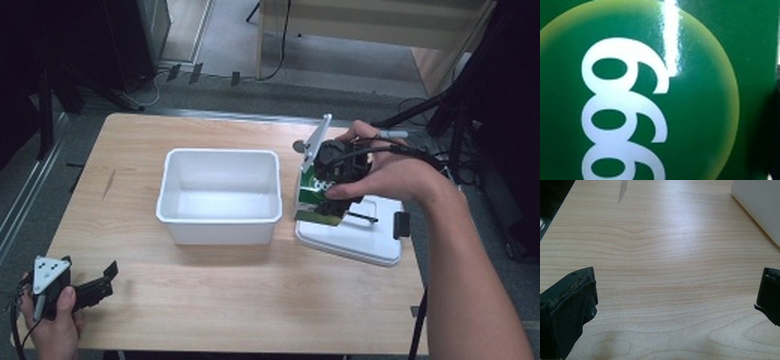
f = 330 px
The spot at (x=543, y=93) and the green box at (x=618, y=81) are 1.8 cm apart.
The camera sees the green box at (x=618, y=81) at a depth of 7.6 cm.
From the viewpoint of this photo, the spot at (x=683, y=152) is 8.5 cm away.
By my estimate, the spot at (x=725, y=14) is 7.9 cm from the camera.
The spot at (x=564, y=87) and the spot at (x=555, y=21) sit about 1.5 cm from each other.
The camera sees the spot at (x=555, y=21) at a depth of 6.9 cm.
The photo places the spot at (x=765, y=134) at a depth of 9.0 cm.
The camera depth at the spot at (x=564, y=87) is 7.3 cm.
